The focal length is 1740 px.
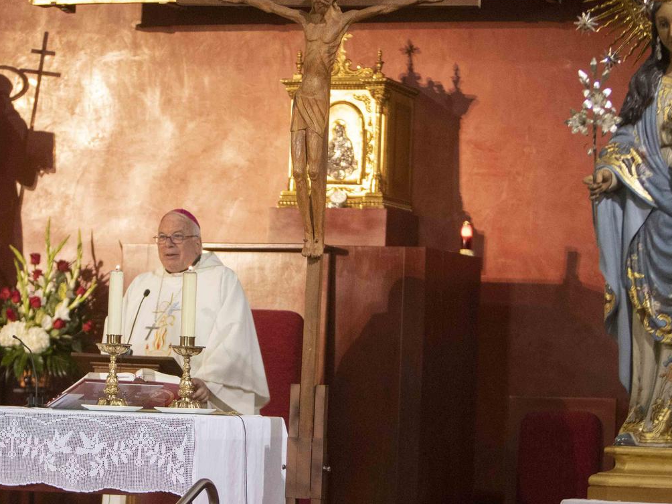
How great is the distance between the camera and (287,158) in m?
10.0

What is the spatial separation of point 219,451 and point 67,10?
517 cm

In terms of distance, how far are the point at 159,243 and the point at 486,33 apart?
10.4 feet

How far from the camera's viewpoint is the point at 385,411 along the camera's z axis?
8810 millimetres

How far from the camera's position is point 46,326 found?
30.1 ft

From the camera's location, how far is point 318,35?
8.48 m

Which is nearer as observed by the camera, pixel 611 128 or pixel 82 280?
pixel 611 128

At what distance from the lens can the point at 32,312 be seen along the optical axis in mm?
9175

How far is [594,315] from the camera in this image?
9592 mm

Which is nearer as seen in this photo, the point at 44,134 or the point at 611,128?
the point at 611,128

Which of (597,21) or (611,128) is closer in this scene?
(611,128)

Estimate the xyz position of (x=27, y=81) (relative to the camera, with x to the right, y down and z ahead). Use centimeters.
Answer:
(-187, -103, 1046)

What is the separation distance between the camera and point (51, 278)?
954 centimetres

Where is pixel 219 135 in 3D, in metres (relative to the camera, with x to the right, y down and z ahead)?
(-0.68, -0.68, 10.15)

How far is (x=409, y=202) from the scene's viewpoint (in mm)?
9735

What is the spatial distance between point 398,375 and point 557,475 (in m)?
0.94

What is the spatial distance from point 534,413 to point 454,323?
664 millimetres

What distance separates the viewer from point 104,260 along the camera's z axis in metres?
10.2

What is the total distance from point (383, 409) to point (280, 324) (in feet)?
2.44

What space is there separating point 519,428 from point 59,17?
150 inches

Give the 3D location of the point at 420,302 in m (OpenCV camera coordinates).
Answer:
(0.43, 0.25, 8.84)
